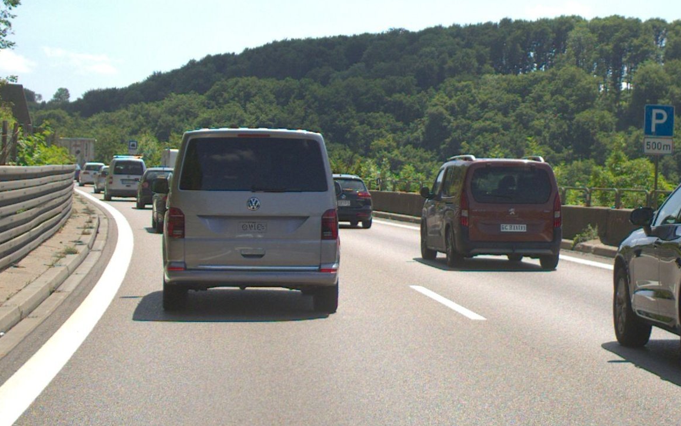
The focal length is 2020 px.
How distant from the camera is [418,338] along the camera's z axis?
1848 centimetres

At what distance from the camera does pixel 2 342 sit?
17.1 metres

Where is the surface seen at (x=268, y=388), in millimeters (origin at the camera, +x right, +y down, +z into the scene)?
(-505, 1216, 14126)

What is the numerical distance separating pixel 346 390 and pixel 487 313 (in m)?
7.87

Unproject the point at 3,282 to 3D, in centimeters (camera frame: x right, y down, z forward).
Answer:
(-388, 79, 2329)

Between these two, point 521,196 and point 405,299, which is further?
point 521,196

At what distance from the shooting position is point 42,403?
1296cm

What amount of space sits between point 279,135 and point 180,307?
2.11 meters

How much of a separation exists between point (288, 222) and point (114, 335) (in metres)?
2.57

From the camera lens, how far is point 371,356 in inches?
657

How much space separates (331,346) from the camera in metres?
17.4

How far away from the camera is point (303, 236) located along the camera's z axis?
66.4ft

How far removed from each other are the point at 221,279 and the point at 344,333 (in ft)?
5.97

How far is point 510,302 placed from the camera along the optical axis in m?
24.0

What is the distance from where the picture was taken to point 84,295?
23.5 m

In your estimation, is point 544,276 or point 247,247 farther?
point 544,276

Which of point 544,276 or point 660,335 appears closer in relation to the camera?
point 660,335

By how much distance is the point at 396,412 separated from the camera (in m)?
12.9

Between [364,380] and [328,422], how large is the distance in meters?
2.56

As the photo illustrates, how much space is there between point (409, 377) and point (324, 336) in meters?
3.68

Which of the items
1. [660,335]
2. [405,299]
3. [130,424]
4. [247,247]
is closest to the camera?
[130,424]

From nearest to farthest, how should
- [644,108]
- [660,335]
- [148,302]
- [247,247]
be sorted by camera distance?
[660,335] → [247,247] → [148,302] → [644,108]

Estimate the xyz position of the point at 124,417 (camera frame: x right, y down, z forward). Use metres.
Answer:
(-1.31, 1.24, 12.29)
